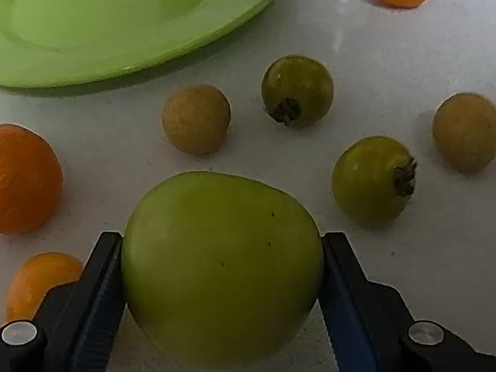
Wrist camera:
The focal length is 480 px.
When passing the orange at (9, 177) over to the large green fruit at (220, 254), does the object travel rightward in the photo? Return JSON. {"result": "yes"}
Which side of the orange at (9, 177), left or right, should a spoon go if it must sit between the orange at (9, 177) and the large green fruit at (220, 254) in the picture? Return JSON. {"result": "right"}
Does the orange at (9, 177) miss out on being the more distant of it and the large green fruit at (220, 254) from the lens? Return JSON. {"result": "no"}
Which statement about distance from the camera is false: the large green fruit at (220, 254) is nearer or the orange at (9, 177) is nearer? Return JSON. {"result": "the orange is nearer"}
